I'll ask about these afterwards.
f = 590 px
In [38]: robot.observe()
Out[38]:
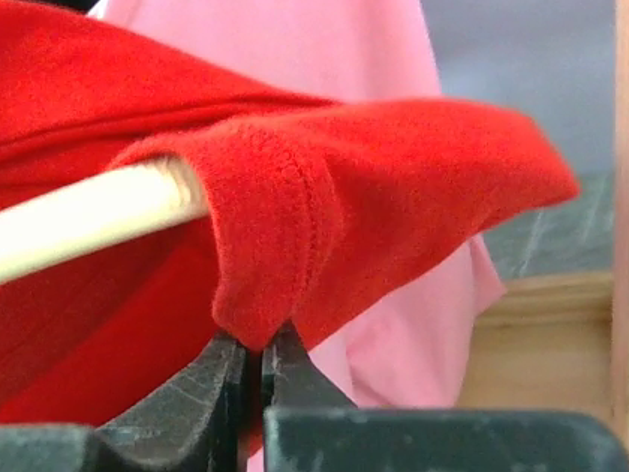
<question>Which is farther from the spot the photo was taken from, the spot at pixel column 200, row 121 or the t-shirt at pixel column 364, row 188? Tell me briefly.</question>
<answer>The spot at pixel column 200, row 121, it's more distant.</answer>
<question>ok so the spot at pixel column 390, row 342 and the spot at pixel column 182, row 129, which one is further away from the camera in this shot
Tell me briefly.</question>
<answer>The spot at pixel column 390, row 342 sits farther back.</answer>
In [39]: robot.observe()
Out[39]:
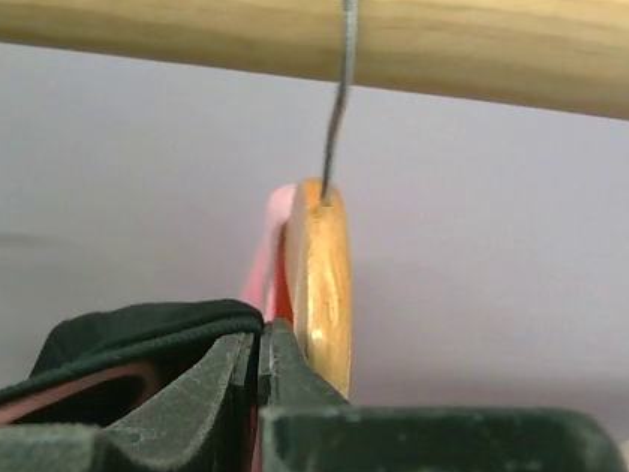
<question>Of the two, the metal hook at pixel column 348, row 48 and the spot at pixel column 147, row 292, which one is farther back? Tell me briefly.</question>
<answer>Probably the spot at pixel column 147, row 292.</answer>
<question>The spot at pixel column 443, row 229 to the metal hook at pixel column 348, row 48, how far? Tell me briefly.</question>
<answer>The distance is about 0.394 metres.</answer>
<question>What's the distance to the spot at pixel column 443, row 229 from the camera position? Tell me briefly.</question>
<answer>I'd say 0.504 metres.</answer>
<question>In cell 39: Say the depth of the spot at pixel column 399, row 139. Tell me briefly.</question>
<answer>That's 0.468 metres.</answer>
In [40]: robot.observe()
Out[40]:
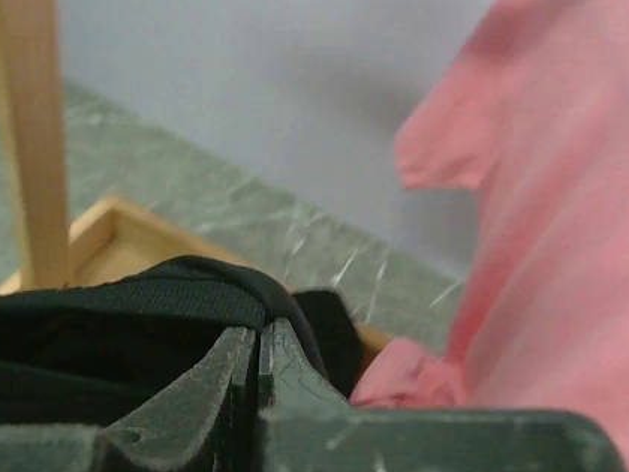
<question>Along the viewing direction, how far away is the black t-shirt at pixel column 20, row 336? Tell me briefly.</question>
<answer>Somewhere near 0.170 metres.</answer>
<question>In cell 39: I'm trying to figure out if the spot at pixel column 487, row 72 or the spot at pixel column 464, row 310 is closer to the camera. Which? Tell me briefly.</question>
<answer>Pretty sure it's the spot at pixel column 487, row 72.</answer>
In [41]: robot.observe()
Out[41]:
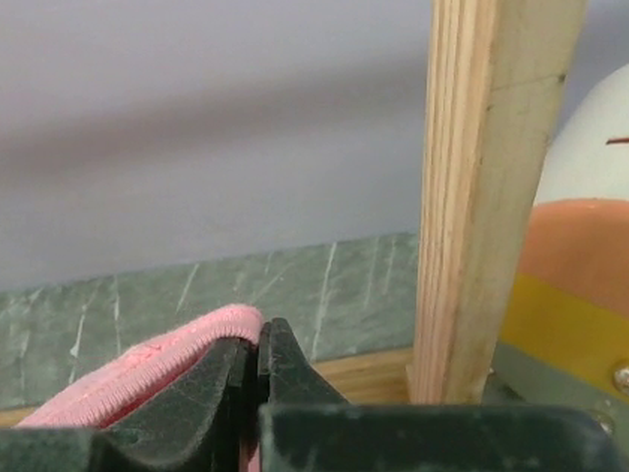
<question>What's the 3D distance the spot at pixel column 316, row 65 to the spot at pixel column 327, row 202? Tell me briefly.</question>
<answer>About 0.155 metres.</answer>
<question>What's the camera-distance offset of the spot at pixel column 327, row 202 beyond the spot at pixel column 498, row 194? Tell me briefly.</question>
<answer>0.446 metres more distance.</answer>
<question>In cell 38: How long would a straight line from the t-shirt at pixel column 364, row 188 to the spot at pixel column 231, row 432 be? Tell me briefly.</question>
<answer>Around 0.072 metres.</answer>
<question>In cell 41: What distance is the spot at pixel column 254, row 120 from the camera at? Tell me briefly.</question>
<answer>It's about 0.509 metres away.</answer>
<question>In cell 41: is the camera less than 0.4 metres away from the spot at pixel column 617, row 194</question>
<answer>yes</answer>
